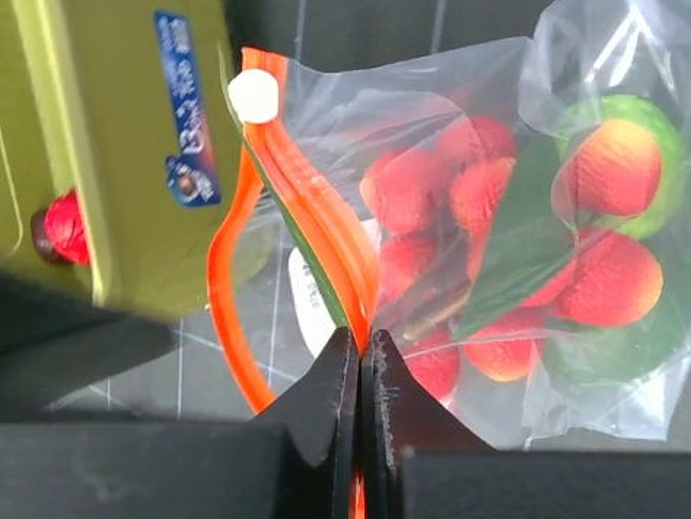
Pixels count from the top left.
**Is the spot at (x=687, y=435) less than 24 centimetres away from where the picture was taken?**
no

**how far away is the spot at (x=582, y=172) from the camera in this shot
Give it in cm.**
29.1 centimetres

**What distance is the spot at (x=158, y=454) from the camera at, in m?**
0.033 metres

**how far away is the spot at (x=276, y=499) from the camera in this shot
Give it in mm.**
35 millimetres

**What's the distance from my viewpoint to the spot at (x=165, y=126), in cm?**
34.1 centimetres

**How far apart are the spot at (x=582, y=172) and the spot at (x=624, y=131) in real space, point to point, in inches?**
1.1 inches

